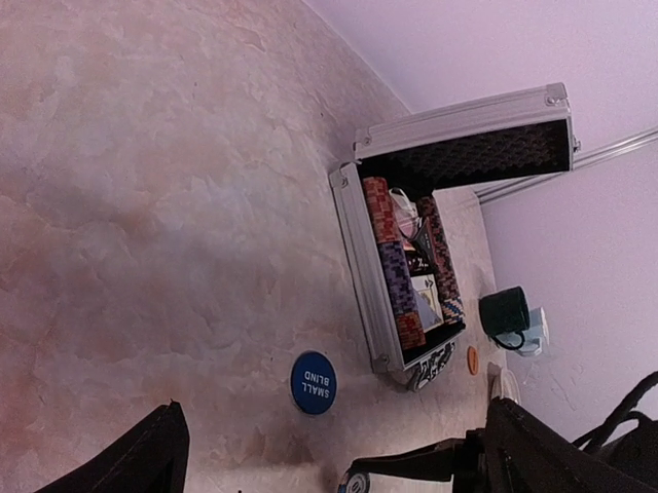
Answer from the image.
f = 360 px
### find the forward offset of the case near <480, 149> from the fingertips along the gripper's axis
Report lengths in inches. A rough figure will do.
about 12 in

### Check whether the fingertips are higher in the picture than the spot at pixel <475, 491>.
yes

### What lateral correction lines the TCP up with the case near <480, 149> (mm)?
166 mm right

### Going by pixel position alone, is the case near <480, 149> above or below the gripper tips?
above

